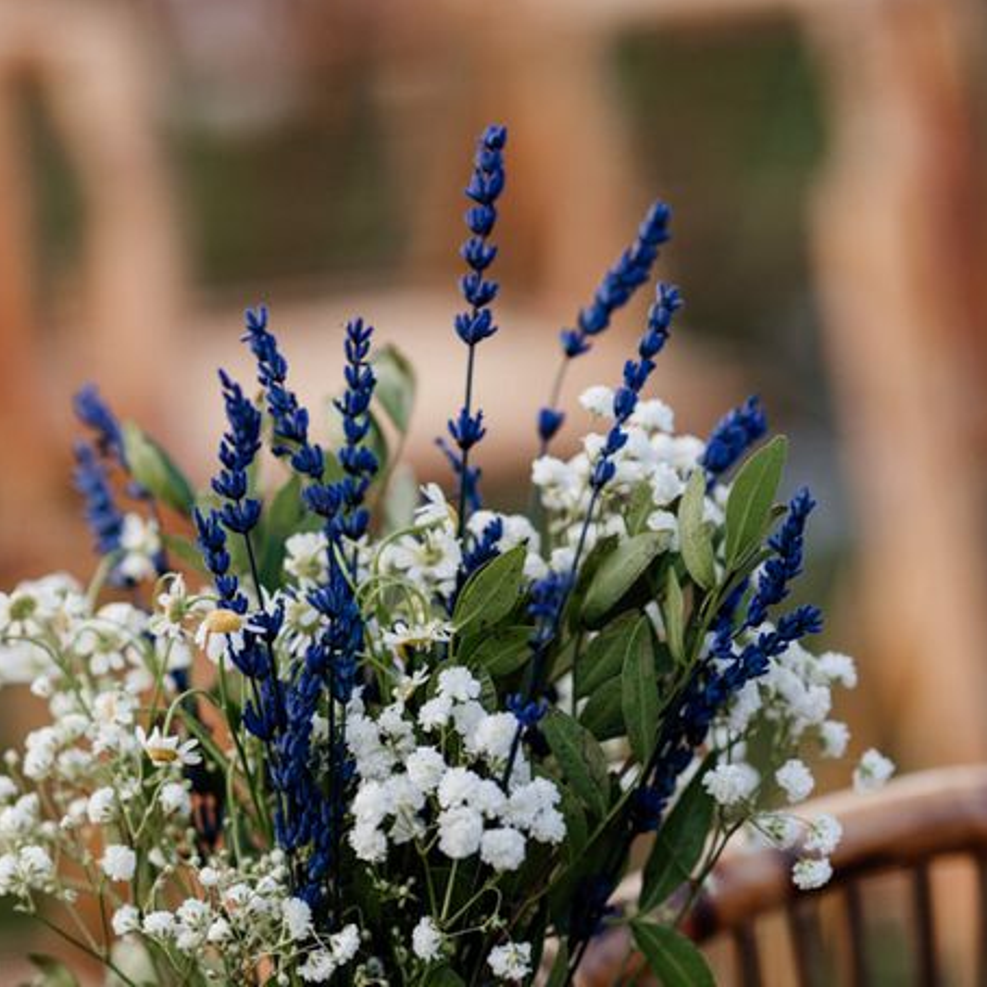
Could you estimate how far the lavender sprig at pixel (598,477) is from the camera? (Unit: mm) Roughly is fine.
approximately 752 millimeters
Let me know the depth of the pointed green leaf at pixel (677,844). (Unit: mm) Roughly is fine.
approximately 783 millimeters
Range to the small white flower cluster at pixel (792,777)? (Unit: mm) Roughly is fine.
approximately 743 millimeters
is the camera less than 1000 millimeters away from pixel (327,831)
yes
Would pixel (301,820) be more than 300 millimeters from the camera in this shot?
yes
